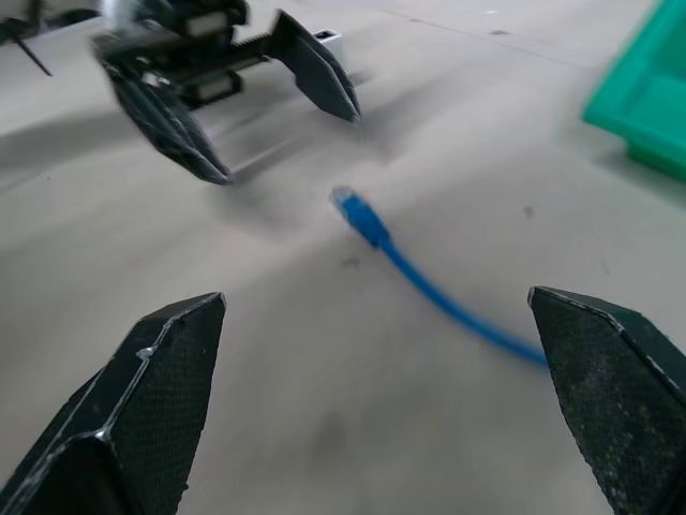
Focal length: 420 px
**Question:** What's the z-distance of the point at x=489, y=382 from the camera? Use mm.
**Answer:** 127 mm.

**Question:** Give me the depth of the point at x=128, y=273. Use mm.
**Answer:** 189 mm.

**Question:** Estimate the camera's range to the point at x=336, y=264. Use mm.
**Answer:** 174 mm.

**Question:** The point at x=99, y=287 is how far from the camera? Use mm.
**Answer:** 186 mm.

